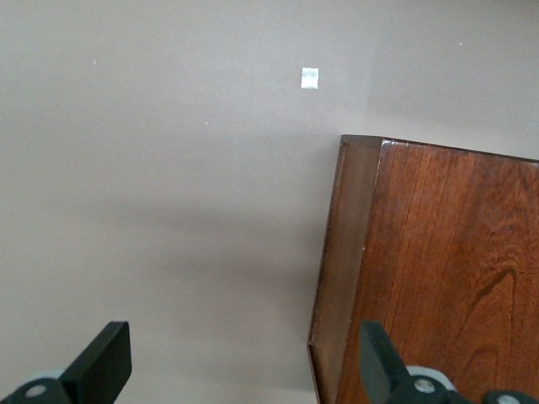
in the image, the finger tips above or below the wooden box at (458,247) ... below
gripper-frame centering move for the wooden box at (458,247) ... 202 millimeters right, 23 millimeters down
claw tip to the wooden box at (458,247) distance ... 307 millimeters
